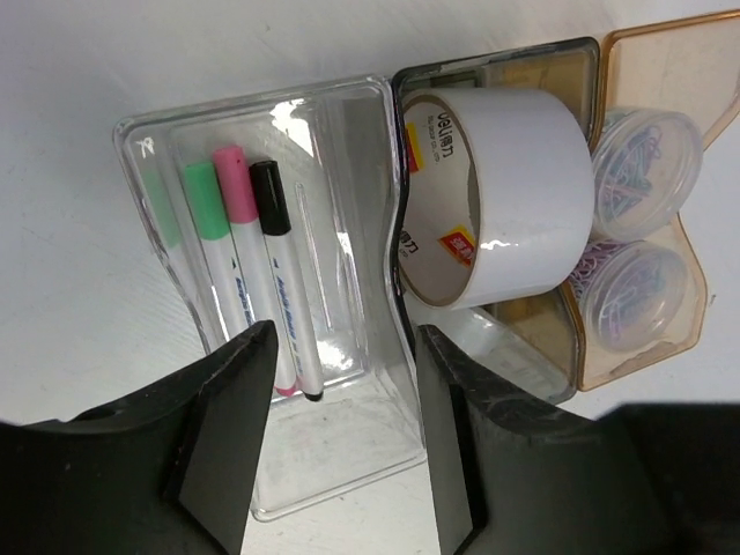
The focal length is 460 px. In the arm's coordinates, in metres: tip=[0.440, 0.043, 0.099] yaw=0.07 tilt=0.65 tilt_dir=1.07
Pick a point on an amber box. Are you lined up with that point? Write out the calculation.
Amber box: at (694, 69)
Where the gripper would land if lowered straight down: (292, 268)
Error right in the picture ≈ 0.150 m
Error up in the picture ≈ 0.085 m
Picture right, in the arm's axes = (cos(yaw), sin(yaw)) = (cos(0.07), sin(0.07)) = (0.998, 0.070)
Picture up, in the arm's axes = (-sin(yaw), cos(yaw)) = (-0.070, 0.998)
Move = error right · picture right + error up · picture up = 0.150 · (0.998, 0.070) + 0.085 · (-0.070, 0.998) = (0.144, 0.095) m
Goal = tip + move = (0.440, 0.043) + (0.144, 0.095) = (0.584, 0.138) m
Length of the move = √(0.144² + 0.095²) = 0.173 m
Lined up (within 0.02 m)? 0.173 ≥ 0.02, so no
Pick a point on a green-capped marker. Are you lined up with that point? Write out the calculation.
Green-capped marker: at (208, 214)
Where the gripper would land if lowered straight down: (292, 268)
Error right in the picture ≈ -0.035 m
Error up in the picture ≈ 0.030 m
Picture right, in the arm's axes = (cos(yaw), sin(yaw)) = (cos(0.07), sin(0.07)) = (0.998, 0.070)
Picture up, in the arm's axes = (-sin(yaw), cos(yaw)) = (-0.070, 0.998)
Move = error right · picture right + error up · picture up = -0.035 · (0.998, 0.070) + 0.030 · (-0.070, 0.998) = (-0.037, 0.027) m
Goal = tip + move = (0.440, 0.043) + (-0.037, 0.027) = (0.403, 0.070) m
Length of the move = √((-0.037)² + 0.027²) = 0.046 m
Lined up (within 0.02 m)? 0.046 ≥ 0.02, so no
